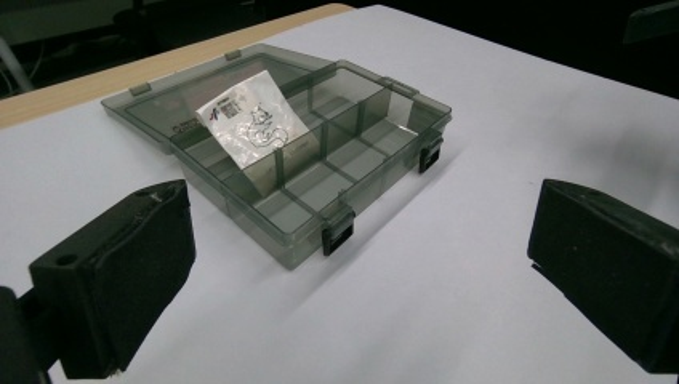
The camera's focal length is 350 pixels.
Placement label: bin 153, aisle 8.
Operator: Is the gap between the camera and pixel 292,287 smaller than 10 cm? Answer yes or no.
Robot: no
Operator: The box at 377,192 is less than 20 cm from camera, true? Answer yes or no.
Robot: no
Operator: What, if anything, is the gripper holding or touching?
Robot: Nothing.
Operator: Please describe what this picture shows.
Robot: The picture shows an open, translucent grey plastic compartment box with a small packet in it, resting on a white surface between two black gripper fingers.
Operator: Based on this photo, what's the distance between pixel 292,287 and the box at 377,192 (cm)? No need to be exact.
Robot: 10 cm
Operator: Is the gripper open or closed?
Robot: The gripper is open.
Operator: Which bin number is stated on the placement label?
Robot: The stated bin number is 153.
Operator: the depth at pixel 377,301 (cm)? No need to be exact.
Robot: 22 cm
